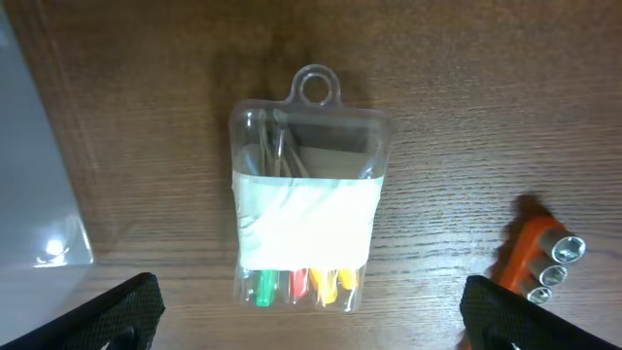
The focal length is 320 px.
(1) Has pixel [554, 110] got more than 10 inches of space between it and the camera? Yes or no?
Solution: no
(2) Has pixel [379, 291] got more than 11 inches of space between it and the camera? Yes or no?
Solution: no
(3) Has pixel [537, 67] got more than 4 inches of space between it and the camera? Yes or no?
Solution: yes
